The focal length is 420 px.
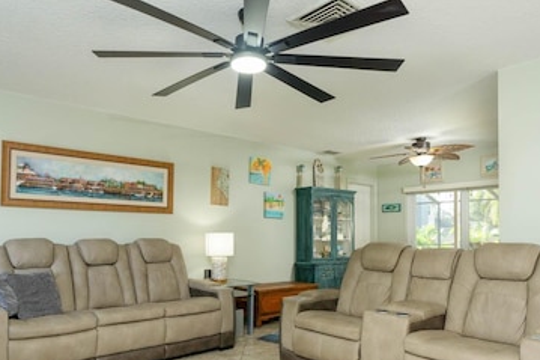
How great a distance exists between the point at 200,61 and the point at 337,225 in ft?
13.0

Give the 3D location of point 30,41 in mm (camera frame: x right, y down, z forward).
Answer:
(-1557, -886, 2727)

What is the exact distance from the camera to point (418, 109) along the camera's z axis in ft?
14.0

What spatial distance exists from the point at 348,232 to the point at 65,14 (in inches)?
202

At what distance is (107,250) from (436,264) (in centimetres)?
283

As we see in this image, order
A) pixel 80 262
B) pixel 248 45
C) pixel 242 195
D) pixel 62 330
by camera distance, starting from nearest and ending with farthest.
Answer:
pixel 248 45
pixel 62 330
pixel 80 262
pixel 242 195

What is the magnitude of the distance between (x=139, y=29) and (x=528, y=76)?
8.93 ft

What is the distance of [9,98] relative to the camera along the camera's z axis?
12.0ft

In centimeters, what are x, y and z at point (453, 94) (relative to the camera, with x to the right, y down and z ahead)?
(156, -72, 388)

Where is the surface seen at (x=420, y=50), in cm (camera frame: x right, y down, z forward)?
(99, -84, 300)

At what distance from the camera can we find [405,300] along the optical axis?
3245mm

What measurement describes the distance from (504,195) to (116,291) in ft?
10.8

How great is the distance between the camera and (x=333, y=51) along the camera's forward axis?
2.98 m

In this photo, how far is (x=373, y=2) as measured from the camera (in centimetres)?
239

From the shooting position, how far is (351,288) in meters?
3.63

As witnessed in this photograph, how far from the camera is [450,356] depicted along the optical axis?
2.44m

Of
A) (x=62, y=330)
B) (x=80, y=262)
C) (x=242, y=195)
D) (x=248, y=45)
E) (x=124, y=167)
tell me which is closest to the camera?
(x=248, y=45)

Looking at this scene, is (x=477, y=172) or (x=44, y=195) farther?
(x=477, y=172)

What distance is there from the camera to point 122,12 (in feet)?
7.87

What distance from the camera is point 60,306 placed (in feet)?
10.4

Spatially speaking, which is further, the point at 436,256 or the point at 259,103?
the point at 259,103

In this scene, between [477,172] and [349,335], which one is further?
[477,172]

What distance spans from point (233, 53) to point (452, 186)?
5339 mm
